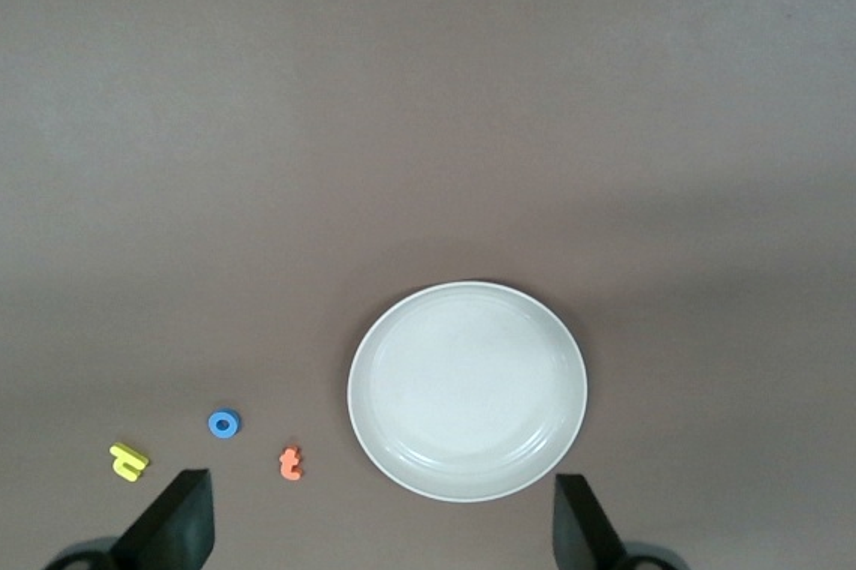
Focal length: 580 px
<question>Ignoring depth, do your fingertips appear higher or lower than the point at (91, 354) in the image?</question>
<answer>lower</answer>
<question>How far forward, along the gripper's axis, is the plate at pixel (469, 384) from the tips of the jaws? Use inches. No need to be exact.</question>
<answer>13</answer>
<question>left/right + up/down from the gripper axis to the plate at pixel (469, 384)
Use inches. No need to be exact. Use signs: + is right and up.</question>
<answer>[2, -3]</answer>
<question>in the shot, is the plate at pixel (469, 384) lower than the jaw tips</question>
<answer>no</answer>
